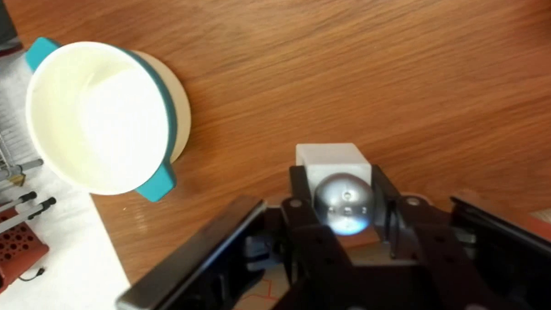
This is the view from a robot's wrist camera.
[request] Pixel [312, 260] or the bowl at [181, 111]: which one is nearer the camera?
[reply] pixel [312, 260]
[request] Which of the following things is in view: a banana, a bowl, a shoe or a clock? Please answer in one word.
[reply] Bowl
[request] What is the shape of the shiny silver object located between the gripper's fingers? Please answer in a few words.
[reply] Round, like a ball
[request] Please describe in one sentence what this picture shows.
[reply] A black robotic gripper is positioned over a brown wooden surface with a shiny silver object and a white block between its fingers, while a white bowl-like container with teal handles stands to the left.
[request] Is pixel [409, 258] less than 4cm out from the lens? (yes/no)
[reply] no
